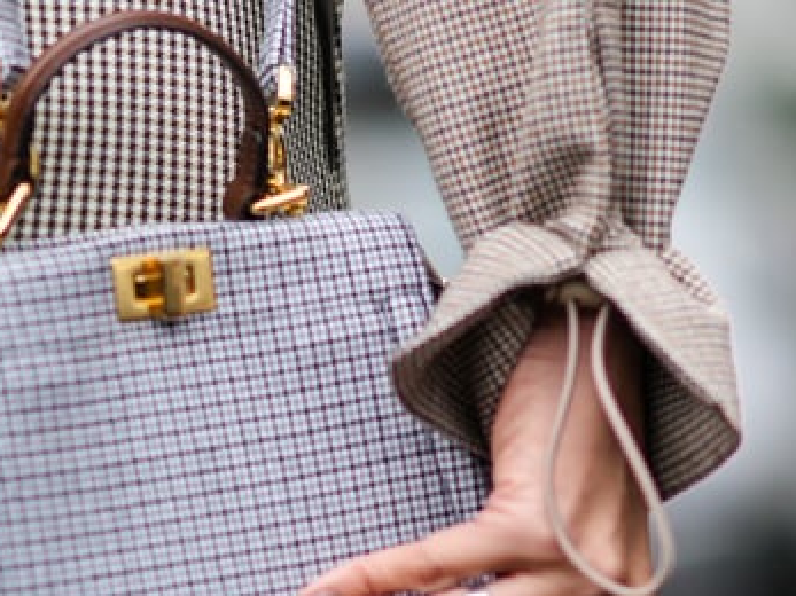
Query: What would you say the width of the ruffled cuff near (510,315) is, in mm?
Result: 110 mm
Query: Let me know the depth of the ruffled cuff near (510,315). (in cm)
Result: 140 cm
